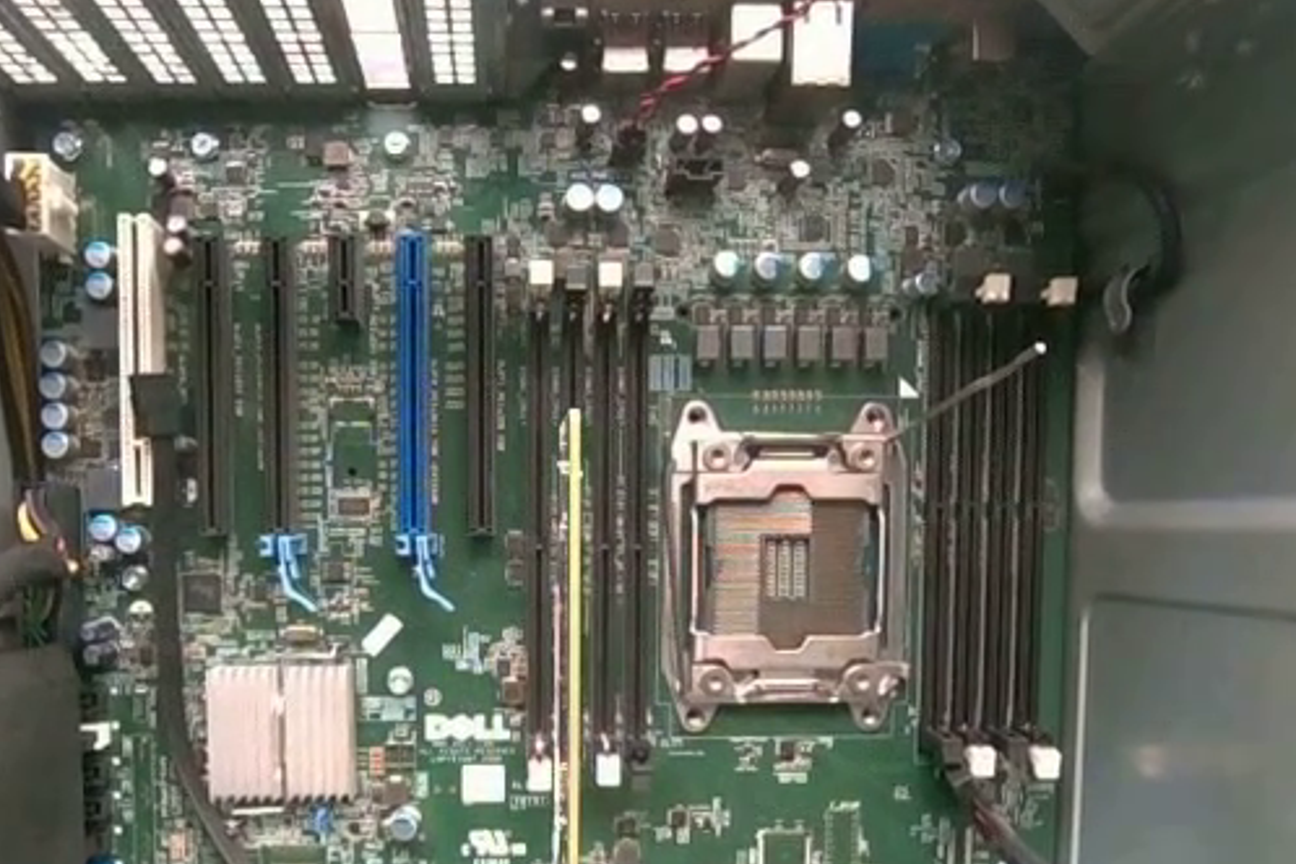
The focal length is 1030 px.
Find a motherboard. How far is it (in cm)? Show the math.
Position in the image: (605, 560)
Endpoints: (93, 538), (1064, 528)
Span in pixels = sqrt((1064 - 93)^2 + (538 - 528)^2) = 971 px
Actual span: about 30.4 cm
Distance from the camera = focal length * actual span / span in pixels = 1030 * 30.4 / 971 = 32.2 cm
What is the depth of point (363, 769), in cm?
32.5
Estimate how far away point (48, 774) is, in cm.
27.7
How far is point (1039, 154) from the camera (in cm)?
31.8
